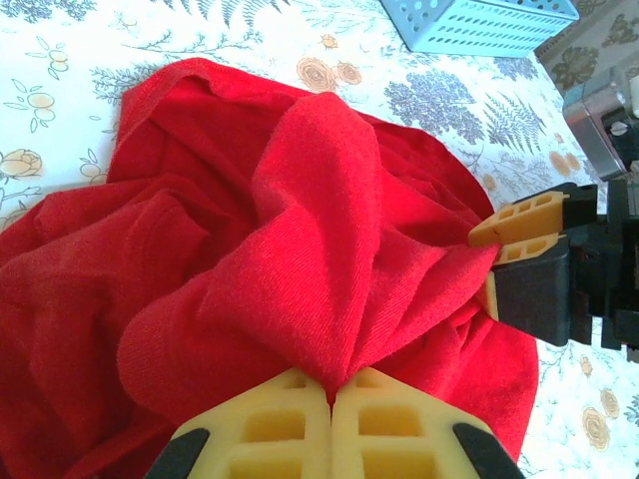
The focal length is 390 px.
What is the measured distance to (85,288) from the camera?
0.159m

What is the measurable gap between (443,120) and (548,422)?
1.000 feet

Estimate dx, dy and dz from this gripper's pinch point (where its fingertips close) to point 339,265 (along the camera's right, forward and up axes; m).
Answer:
(0.002, 0.001, 0.028)

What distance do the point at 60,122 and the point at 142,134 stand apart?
46mm

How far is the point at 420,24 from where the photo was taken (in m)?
0.422

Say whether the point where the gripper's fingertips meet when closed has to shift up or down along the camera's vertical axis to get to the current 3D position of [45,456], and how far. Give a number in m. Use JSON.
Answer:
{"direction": "down", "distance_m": 0.051}

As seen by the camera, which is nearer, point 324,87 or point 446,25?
point 324,87

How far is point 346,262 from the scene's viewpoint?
95 millimetres

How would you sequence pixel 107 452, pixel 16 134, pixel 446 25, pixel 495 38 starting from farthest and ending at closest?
pixel 495 38, pixel 446 25, pixel 16 134, pixel 107 452

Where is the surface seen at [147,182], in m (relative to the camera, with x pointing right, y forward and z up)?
(-0.098, 0.216, 0.032)

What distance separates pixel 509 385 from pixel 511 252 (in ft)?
0.292

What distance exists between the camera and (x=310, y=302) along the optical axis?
8.7 cm

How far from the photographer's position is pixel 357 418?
68mm

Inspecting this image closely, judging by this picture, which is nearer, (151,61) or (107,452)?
(107,452)

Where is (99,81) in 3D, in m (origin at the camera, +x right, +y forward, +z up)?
(-0.143, 0.247, 0.102)

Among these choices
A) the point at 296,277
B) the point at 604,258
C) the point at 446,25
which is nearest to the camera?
the point at 296,277

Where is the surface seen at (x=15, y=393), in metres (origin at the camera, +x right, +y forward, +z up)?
(-0.121, 0.152, -0.060)

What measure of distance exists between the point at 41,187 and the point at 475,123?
424mm

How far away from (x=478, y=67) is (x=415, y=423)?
553mm

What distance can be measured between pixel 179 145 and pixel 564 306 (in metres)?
0.237

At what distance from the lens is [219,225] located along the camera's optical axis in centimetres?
22.1

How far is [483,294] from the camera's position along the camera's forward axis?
0.222 metres

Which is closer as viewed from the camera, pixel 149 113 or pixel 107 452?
pixel 107 452

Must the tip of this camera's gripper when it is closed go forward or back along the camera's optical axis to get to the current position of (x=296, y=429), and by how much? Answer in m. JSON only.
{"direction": "back", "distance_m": 0.022}

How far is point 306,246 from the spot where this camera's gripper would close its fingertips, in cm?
3.3

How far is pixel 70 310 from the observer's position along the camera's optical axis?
156 millimetres

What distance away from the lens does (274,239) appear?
94mm
